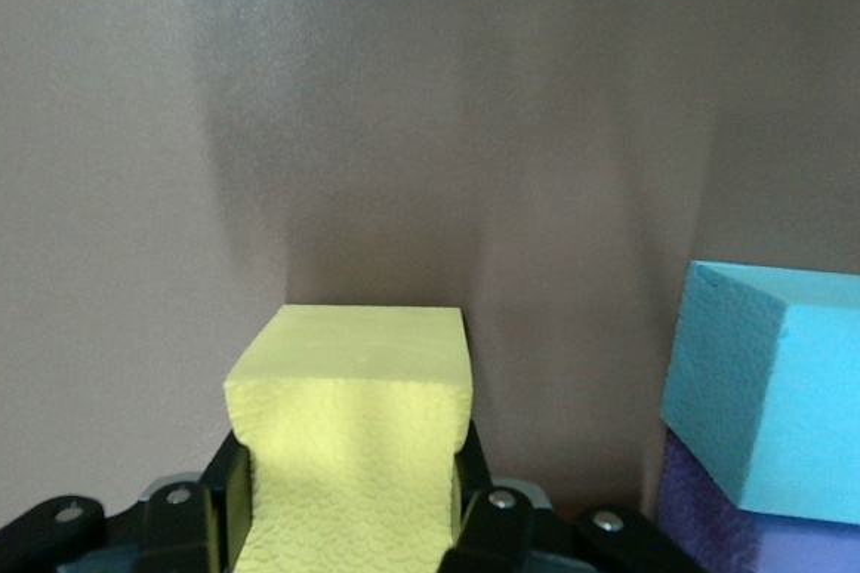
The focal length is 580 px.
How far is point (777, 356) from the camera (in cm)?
14.5
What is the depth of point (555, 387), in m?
0.20
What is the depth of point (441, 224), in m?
0.19
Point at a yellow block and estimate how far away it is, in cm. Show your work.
Pixel: (348, 397)
Edges: (252, 451), (456, 451)
Span in the image = 456 − 252 = 204 px
Physical span ≈ 5.0 cm
Distance = focal length × physical span ÷ span in the image = 580 × 5.0 ÷ 204 = 14.2 cm
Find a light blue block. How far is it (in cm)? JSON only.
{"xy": [763, 382], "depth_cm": 14.8}
